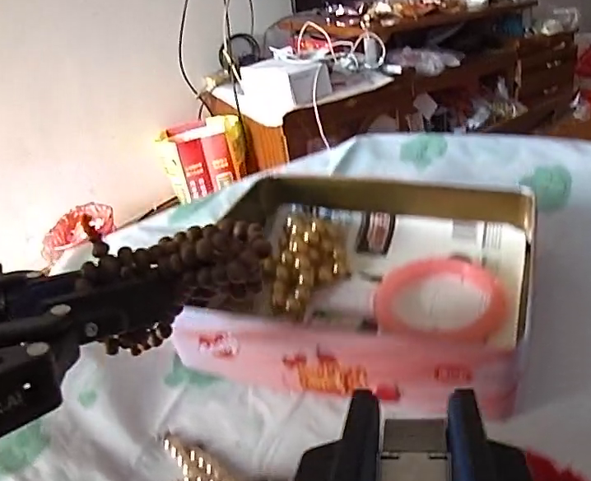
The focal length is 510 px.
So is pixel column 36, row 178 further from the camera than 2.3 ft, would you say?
yes

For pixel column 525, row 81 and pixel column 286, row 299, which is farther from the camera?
pixel column 525, row 81

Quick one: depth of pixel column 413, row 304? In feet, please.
1.0 ft

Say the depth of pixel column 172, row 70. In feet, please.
4.9 ft

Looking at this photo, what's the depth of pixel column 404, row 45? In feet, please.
4.9 ft

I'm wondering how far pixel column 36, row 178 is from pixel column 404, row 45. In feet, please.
4.0 ft

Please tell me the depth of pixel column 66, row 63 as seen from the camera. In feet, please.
4.3 ft

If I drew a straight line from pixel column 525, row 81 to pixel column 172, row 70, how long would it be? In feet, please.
4.1 ft

